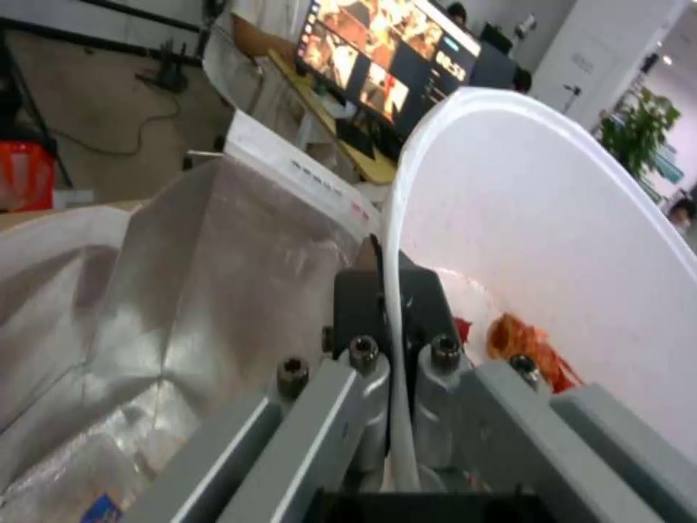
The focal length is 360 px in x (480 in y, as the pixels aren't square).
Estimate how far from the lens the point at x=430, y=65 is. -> 1.249 meters
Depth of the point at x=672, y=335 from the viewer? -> 0.198 meters
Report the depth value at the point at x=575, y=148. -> 0.197 meters
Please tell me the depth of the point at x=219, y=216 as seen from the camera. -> 0.340 meters
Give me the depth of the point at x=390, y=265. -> 0.123 meters
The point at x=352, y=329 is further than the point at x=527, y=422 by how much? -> 0.036 meters
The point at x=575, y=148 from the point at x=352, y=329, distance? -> 0.166 meters
